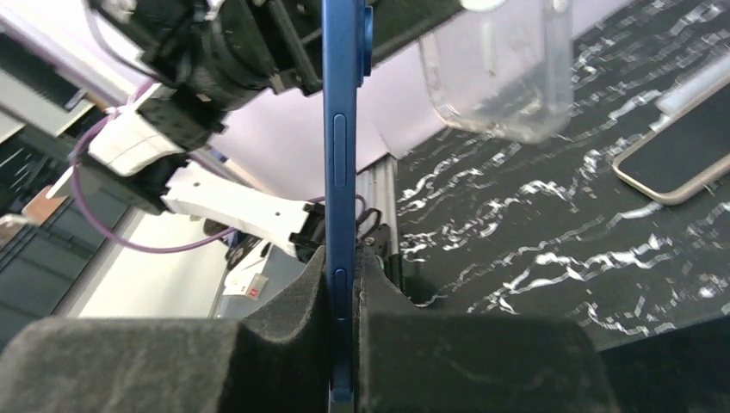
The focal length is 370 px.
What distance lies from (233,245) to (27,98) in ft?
8.84

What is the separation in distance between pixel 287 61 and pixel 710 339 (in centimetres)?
34.3

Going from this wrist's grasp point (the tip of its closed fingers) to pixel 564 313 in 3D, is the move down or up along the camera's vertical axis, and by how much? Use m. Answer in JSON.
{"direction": "down", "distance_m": 0.080}

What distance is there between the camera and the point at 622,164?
0.38 metres

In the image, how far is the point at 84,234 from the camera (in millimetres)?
2067

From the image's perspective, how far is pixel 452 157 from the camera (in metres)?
0.61

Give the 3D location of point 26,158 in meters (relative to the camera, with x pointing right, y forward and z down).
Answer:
(-2.369, 2.576, -0.360)

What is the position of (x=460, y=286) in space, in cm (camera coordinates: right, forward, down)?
(11.5, 44.9, 9.1)

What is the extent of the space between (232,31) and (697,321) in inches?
15.12

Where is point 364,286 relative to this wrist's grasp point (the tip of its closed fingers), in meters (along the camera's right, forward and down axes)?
(0.008, -0.052, 0.002)

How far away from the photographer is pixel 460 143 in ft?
2.03

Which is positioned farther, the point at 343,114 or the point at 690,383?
the point at 690,383

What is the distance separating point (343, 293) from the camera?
0.10 meters

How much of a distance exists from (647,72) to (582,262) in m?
0.26

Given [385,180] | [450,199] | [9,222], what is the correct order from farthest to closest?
[9,222] > [385,180] > [450,199]

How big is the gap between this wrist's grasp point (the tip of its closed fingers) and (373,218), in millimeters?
503

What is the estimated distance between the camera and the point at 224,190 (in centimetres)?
50.2

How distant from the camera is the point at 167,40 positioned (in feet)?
0.81

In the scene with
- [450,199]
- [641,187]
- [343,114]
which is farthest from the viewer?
[450,199]

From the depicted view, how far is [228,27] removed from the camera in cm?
22.0

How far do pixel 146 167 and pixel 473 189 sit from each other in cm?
44.2

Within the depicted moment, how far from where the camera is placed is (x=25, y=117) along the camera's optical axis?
8.442 feet

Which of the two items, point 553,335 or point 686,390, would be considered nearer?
point 553,335

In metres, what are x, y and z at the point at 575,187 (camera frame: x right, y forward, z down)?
(0.237, 0.419, -0.026)

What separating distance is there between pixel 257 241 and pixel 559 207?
2.361 ft

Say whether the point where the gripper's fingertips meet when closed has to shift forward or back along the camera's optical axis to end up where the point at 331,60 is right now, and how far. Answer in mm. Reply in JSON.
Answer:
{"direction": "back", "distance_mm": 65}

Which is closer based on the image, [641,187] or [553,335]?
[553,335]
